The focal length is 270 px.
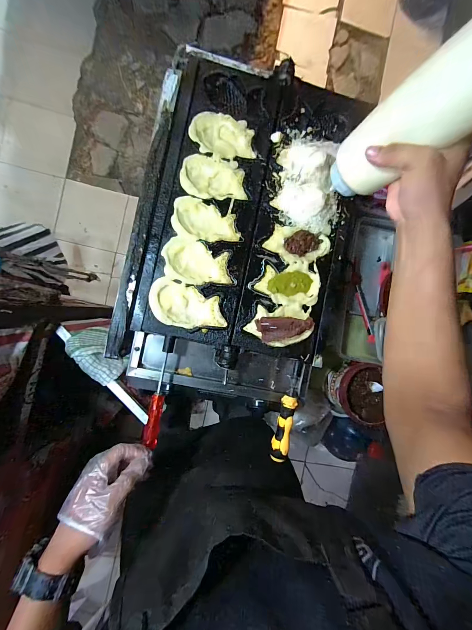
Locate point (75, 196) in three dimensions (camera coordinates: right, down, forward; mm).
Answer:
(-759, -559, 1268)

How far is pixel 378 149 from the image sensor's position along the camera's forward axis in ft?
1.046

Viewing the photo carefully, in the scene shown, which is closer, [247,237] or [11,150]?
[247,237]

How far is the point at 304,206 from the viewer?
47.4 cm

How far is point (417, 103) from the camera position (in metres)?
0.288

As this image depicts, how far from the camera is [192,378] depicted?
52.9cm

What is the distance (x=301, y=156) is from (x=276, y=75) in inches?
6.20

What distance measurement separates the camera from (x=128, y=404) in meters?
0.674

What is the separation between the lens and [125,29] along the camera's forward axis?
1308mm

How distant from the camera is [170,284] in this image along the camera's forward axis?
1.543ft

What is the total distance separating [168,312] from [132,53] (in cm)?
159.6

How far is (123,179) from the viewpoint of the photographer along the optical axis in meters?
1.369

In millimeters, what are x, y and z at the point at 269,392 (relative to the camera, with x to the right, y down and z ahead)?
(69, 161, 558)

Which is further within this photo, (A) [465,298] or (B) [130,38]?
(B) [130,38]

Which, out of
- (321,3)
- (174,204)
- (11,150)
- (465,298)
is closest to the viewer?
(174,204)

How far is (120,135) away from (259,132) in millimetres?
1220

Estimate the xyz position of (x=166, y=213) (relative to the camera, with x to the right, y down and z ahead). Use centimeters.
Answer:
(-12.5, -18.1, 48.0)

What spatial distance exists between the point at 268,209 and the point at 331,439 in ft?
3.279

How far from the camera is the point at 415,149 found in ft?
0.974

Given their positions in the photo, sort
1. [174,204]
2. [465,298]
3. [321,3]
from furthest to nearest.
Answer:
[321,3] > [465,298] > [174,204]

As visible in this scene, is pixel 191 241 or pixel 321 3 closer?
pixel 191 241

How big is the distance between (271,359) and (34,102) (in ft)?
5.273

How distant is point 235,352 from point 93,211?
1.173m
